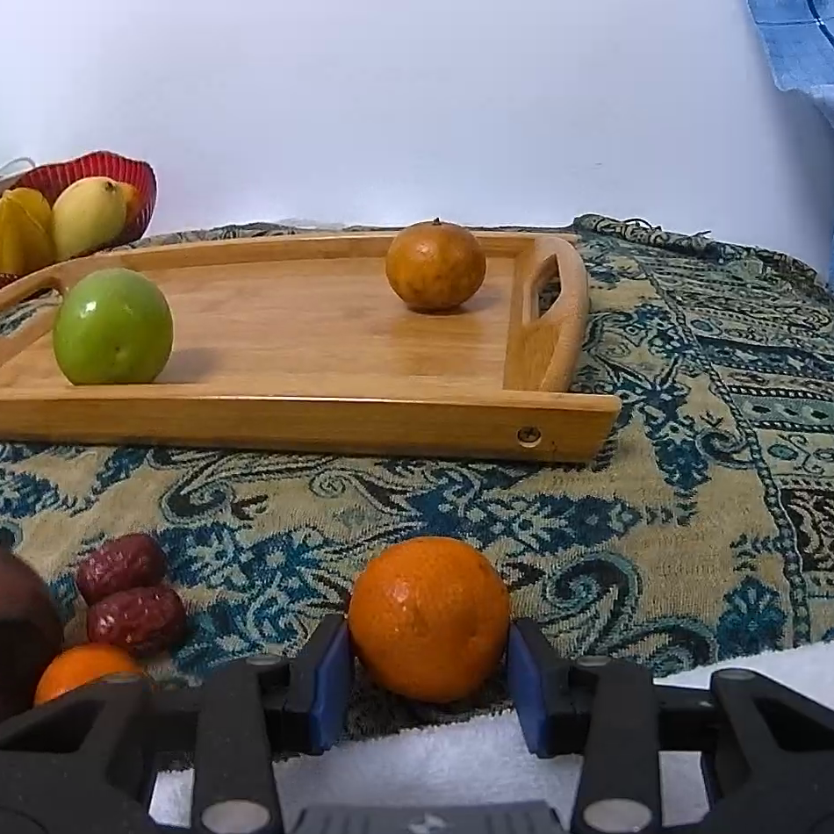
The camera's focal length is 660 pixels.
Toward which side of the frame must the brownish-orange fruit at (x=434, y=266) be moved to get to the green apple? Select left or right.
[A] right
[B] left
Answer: B
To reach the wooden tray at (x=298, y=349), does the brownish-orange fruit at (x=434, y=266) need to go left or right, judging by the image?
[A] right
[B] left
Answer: B
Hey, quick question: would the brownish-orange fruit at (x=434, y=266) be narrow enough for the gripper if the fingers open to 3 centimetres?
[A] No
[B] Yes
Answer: A
